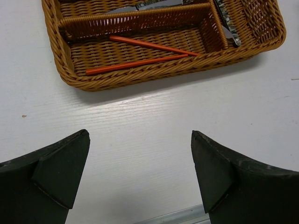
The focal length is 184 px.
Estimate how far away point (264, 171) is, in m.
0.066
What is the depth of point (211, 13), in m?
0.319
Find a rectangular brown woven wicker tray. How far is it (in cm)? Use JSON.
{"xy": [74, 81], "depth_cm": 25.4}
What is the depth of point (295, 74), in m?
0.389
